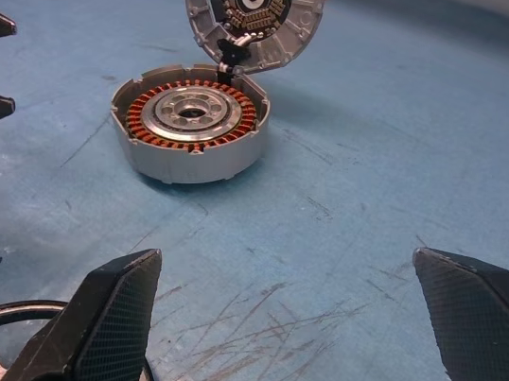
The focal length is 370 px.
Input: how wide is the copper-coiled grey round housing at (170, 114), more than 6 cm? Return a boolean.
Output: True
Input: Could you estimate how far the lid is from the camera?
Output: Roughly 24.5 cm.
